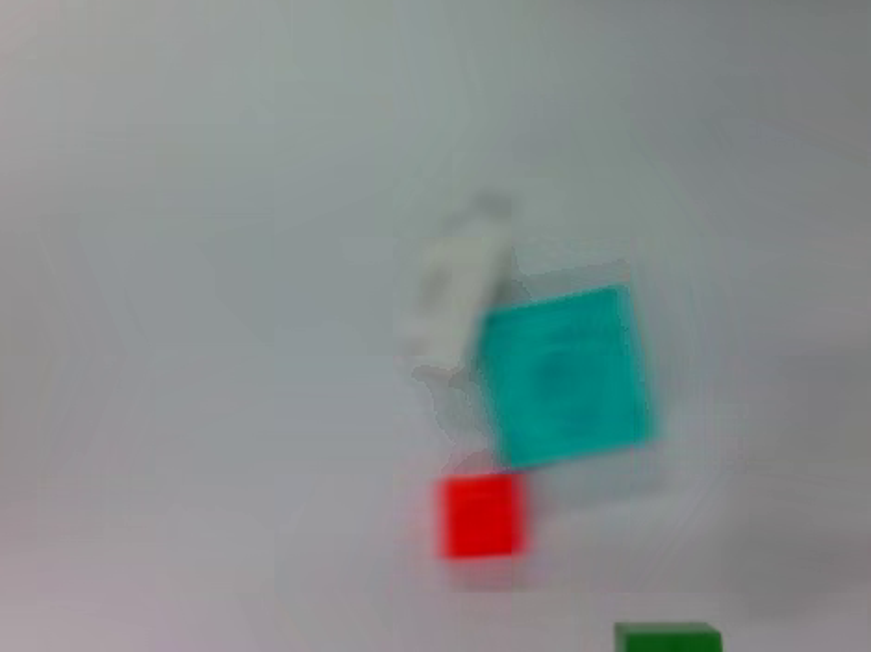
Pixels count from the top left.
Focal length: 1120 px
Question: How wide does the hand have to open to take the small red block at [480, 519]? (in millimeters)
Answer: About 18 millimeters, judging by the image.

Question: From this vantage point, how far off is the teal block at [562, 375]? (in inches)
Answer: It's roughly 9.1 inches from the lens.

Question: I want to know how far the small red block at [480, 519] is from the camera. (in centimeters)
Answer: Looks like 22.8 centimeters.

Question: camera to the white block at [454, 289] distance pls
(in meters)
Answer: Around 0.233 meters.

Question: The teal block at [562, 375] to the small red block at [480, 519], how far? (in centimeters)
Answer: I'd say 3.4 centimeters.

